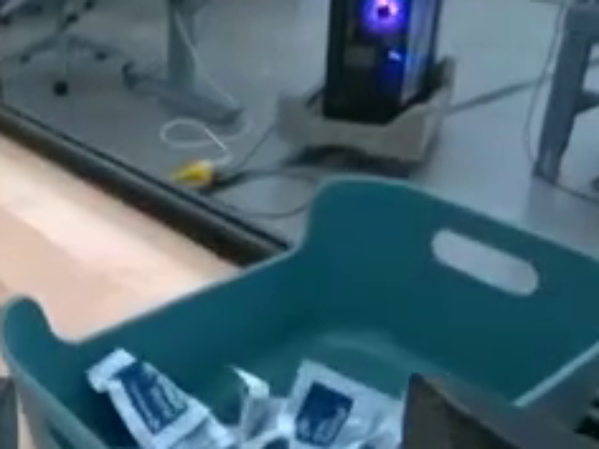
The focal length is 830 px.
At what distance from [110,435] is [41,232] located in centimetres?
16.1

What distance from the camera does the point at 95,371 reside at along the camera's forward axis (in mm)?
287

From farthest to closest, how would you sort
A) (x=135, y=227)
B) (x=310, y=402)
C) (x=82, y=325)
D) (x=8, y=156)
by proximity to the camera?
1. (x=8, y=156)
2. (x=135, y=227)
3. (x=82, y=325)
4. (x=310, y=402)

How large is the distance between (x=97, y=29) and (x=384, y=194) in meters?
3.637

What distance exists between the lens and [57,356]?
28.0 centimetres

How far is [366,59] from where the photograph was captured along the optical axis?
285.5 centimetres

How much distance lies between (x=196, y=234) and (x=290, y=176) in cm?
214.7

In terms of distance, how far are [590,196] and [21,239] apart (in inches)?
91.14

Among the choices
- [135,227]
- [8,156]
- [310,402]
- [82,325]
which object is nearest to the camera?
[310,402]

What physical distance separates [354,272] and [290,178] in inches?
85.25

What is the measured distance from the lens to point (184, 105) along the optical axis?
302.1 cm

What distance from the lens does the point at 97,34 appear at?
146.07 inches

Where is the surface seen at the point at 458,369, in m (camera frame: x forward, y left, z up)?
(0.351, -0.062, -0.060)

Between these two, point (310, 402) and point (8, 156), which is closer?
point (310, 402)

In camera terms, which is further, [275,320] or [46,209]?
[46,209]

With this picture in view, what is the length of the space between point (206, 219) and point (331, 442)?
0.553 feet

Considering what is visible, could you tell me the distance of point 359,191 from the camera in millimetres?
374

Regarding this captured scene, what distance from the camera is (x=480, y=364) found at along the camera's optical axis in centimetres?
34.3

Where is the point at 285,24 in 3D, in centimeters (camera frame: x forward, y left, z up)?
(391.4, 8.5, 92.6)

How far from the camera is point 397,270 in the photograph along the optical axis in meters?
0.373

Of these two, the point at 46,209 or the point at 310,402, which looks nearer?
the point at 310,402

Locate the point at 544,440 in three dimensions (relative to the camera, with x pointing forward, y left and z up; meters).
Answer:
(0.089, -0.024, -0.022)

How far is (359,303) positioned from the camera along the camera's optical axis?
379 mm
